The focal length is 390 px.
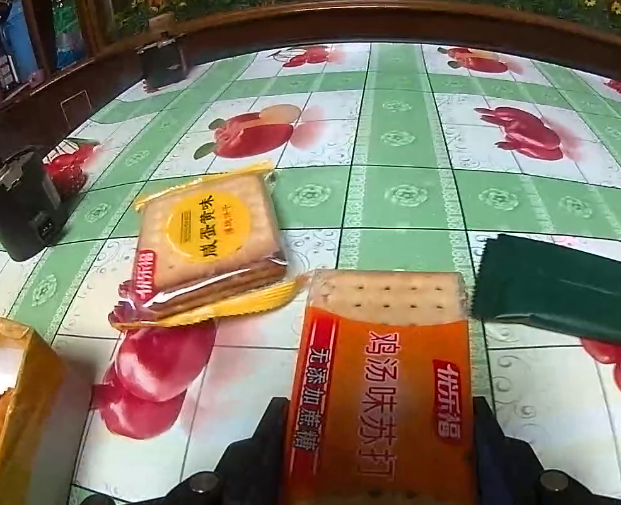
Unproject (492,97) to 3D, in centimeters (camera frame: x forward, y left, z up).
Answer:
(30.3, -15.6, 14.6)

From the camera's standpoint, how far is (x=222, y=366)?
5.61 inches

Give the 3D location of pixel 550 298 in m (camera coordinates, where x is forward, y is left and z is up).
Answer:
(0.133, -0.096, -0.016)

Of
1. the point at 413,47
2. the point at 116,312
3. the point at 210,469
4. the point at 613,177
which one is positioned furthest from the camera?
the point at 413,47

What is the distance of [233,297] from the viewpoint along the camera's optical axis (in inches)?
6.02

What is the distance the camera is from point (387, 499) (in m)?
0.082

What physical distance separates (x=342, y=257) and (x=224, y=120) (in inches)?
7.79

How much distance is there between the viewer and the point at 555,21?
839 mm

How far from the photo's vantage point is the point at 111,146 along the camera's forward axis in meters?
0.321

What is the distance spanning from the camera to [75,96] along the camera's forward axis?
3.533ft

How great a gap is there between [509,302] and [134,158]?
11.32 inches

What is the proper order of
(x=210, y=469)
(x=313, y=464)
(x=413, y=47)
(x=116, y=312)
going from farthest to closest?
1. (x=413, y=47)
2. (x=116, y=312)
3. (x=210, y=469)
4. (x=313, y=464)

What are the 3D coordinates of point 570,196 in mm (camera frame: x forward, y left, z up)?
(193, -153, 39)

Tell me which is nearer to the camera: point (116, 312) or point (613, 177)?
point (116, 312)

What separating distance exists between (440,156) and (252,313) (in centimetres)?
15.5

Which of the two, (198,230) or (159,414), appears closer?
(159,414)

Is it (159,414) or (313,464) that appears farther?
(159,414)

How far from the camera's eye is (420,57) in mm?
391

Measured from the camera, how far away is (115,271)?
0.631ft

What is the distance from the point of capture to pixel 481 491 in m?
0.077

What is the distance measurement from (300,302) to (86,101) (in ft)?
4.434

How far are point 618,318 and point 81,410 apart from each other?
0.225 metres

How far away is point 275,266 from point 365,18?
3.407 feet
